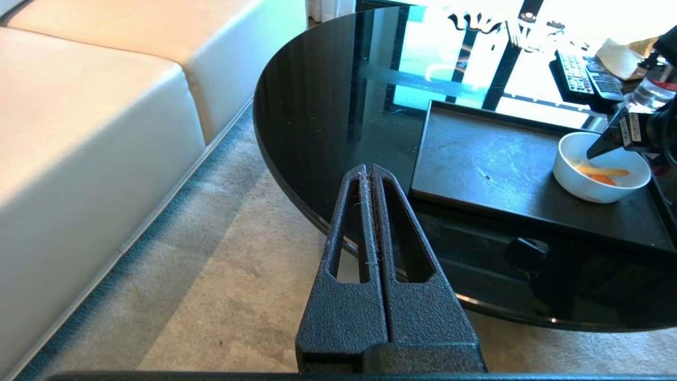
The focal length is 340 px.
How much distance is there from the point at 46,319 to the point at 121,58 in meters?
0.58

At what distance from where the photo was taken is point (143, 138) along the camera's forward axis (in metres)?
0.75

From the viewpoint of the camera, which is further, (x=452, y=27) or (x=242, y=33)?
(x=242, y=33)

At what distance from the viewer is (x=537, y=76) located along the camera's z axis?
2.516ft

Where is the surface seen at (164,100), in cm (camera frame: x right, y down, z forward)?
(-39.5, -22.1, 78.4)

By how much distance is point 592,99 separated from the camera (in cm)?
70.3

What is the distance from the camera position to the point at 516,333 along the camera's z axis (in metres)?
0.82

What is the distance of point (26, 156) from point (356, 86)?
0.59 metres

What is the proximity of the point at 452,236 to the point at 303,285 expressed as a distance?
1.710 ft

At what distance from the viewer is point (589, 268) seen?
434 millimetres

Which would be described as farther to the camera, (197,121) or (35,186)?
(197,121)

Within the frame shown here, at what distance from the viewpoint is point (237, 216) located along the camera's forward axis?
40.56 inches

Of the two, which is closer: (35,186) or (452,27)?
(35,186)

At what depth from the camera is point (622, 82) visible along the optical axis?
76.1cm

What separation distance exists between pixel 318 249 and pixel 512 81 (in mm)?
627

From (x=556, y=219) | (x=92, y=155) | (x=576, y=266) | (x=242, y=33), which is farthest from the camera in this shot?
(x=242, y=33)

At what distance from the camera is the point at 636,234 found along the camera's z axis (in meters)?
0.46

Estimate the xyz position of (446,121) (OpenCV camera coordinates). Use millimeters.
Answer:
(195, -136, 620)

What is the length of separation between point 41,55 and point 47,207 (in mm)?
466

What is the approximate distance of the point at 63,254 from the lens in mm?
631

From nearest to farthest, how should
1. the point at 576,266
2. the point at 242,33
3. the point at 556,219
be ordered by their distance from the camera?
1. the point at 576,266
2. the point at 556,219
3. the point at 242,33

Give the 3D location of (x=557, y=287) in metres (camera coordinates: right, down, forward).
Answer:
(0.264, 0.108, 0.414)

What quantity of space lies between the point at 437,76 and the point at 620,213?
1.393 ft
